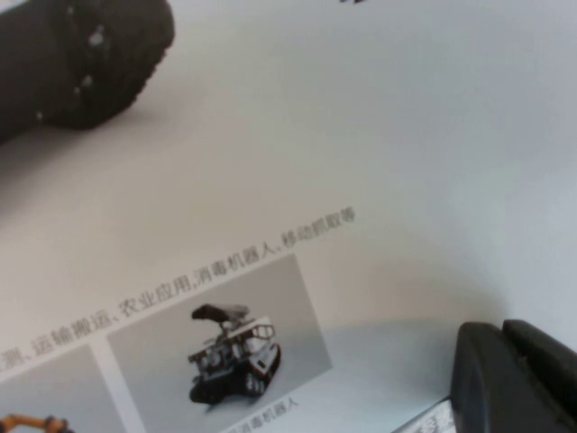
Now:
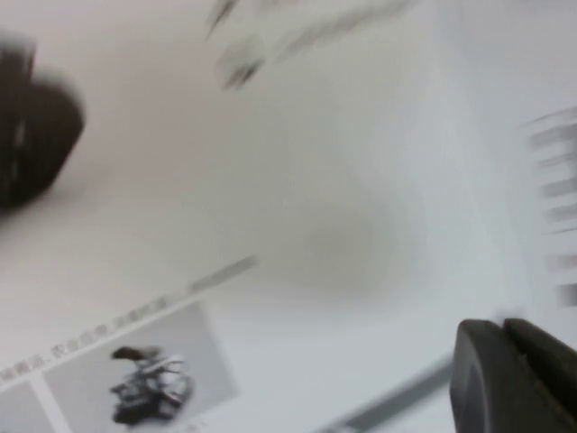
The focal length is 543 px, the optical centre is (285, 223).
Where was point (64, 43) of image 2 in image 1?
out of view
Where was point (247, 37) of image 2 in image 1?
out of view
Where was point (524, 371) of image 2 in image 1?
on the gripper
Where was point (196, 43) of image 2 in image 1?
out of view
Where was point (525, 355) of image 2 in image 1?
on the gripper
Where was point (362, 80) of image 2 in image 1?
out of view
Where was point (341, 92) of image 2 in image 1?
out of view
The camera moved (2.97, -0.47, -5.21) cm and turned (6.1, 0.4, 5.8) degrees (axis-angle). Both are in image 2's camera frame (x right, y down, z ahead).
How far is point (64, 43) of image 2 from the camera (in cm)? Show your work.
Match in image 1: out of view, so can't triangulate
Depth by eye ≈ 14.6 cm
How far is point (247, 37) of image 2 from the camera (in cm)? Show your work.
Match in image 1: out of view, so can't triangulate
Depth by eye ≈ 16.3 cm
